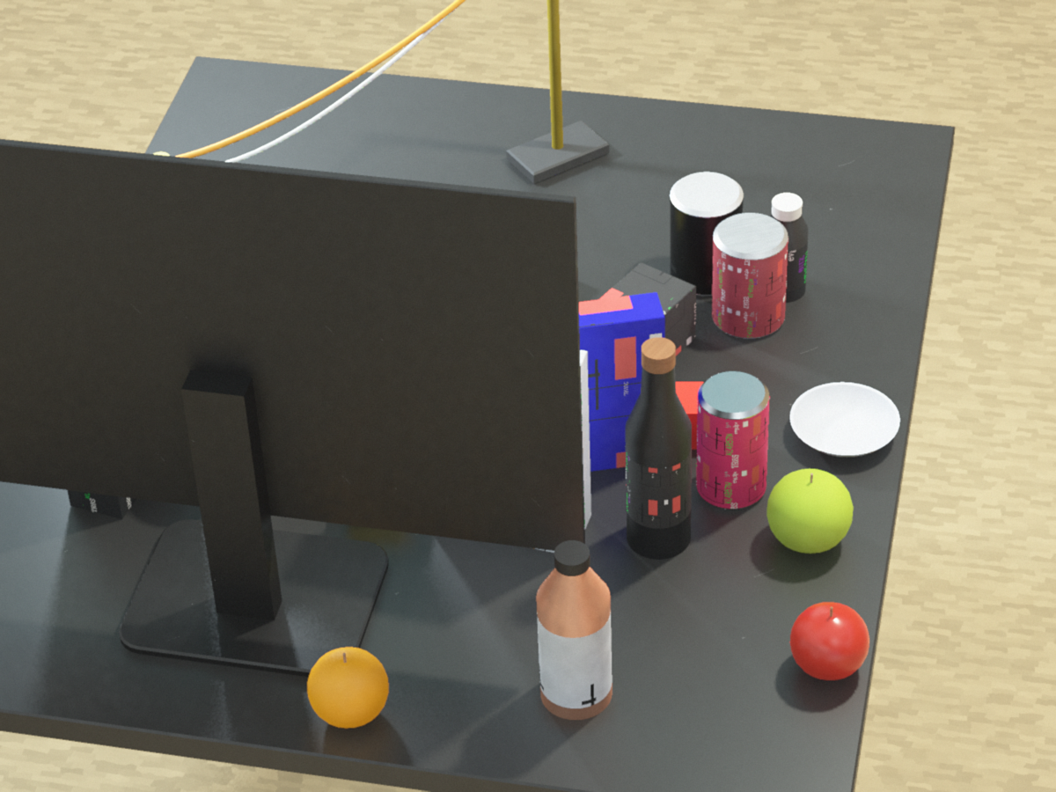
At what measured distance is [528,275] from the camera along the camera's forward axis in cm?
212.8

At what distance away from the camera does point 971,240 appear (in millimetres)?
4207

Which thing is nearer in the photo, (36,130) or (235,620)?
(235,620)

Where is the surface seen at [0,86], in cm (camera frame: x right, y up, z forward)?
(-91.0, 53.4, 461.8)

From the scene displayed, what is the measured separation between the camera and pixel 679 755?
2.299 m

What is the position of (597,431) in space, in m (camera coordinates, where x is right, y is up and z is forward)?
(0.066, -0.034, 2.539)

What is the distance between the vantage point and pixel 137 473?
2372 millimetres

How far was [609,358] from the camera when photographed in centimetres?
248.1

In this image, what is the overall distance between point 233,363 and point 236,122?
82.1cm

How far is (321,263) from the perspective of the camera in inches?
85.24

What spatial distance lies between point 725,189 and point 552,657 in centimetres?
63.5

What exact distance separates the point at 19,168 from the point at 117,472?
1.088 feet

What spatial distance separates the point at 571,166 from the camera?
9.631 ft

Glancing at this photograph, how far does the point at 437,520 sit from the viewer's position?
2332 mm

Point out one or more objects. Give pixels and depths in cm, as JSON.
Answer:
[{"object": "can", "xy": [699, 224], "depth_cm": 270.1}, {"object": "bottle", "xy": [658, 459], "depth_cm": 239.6}]

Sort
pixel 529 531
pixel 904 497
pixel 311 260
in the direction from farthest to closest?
pixel 904 497, pixel 529 531, pixel 311 260

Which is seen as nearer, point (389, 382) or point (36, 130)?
point (389, 382)

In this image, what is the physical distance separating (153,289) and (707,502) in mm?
600
